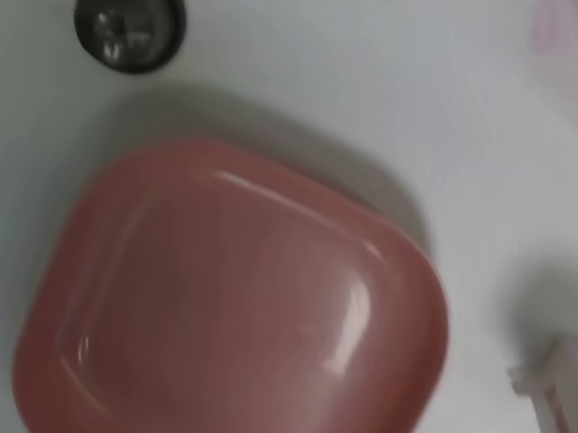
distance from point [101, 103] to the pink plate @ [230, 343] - 0.095 meters
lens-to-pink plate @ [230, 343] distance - 0.292 meters
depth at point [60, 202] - 0.282 meters
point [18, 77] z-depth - 0.270 meters
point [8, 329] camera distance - 0.296 meters
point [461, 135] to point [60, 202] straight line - 0.137 meters
